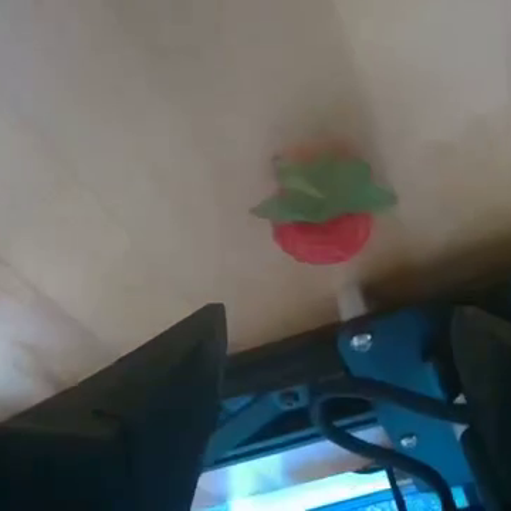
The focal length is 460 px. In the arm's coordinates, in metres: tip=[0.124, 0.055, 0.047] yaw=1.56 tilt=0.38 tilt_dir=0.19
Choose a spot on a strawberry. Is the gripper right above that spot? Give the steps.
Strawberry: at (322, 210)
Spot straight below the gripper: (321, 185)
Error right in the picture ≈ 0.000 m
Error up in the picture ≈ -0.008 m
Picture right, in the arm's axes = (cos(yaw), sin(yaw)) = (cos(1.56), sin(1.56)) = (0.011, 1.000)
Picture up, in the arm's axes = (-sin(yaw), cos(yaw)) = (-1.000, 0.011)
Move = error right × picture right + error up × picture up = 0.000 × (0.011, 1.000) + (-0.008) × (-1.000, 0.011) = (0.008, 0.000) m
Goal = tip + move = (0.124, 0.055) + (0.008, 0.000) = (0.132, 0.055) m
Length of the move = √(0.008² + 0.000²) = 0.008 m
Lined up (within 0.02 m)? 0.008 < 0.02, so yes
